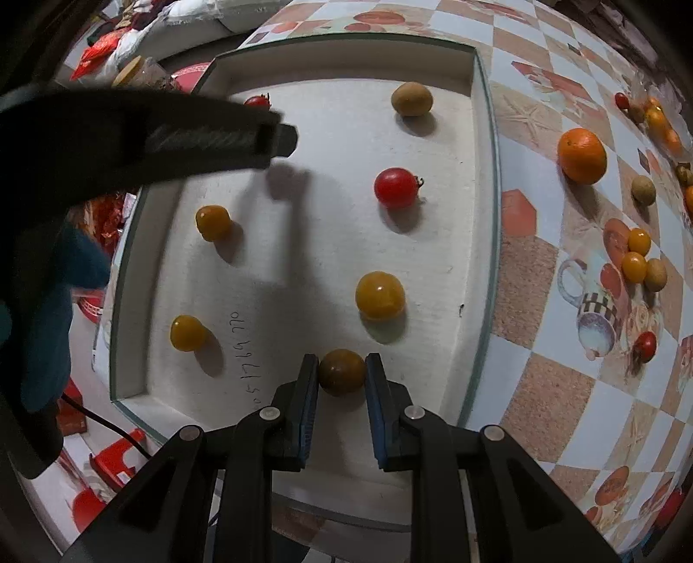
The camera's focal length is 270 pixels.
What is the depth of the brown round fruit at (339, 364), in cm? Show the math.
Real size ≈ 2.0 cm
Endpoints: (334, 349), (348, 392)
Size in the image = √((348 - 334)² + (392 - 349)²) = 45 px
Depth = focal length · real size / size in the image = 270 · 2.0 / 45 = 12.0 cm
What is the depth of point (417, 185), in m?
0.121
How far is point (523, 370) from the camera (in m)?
0.119
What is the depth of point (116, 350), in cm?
13.7
